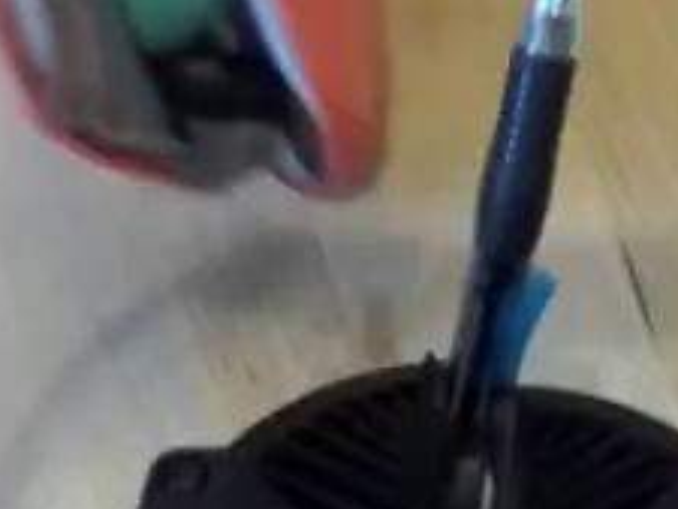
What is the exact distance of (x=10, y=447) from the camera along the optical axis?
1.154 feet

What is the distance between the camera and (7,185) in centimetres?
35.0

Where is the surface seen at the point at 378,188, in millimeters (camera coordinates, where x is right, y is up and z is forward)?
(13, 21, 349)

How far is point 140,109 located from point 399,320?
0.342 ft

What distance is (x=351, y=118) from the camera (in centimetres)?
27.5

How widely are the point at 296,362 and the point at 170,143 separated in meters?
0.082

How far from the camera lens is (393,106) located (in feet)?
1.143

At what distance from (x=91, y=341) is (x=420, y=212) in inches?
4.31

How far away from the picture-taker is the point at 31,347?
351 millimetres

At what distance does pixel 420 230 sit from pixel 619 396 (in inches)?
3.32

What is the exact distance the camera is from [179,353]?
1.151ft

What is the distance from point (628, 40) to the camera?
1.137 ft

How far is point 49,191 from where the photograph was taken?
0.350 m

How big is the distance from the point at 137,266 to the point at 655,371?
0.552 ft

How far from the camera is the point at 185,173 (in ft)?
1.081

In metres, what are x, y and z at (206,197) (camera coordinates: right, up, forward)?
(-0.040, 0.017, 0.349)

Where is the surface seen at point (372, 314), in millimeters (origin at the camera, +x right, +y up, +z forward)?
(11, -19, 350)
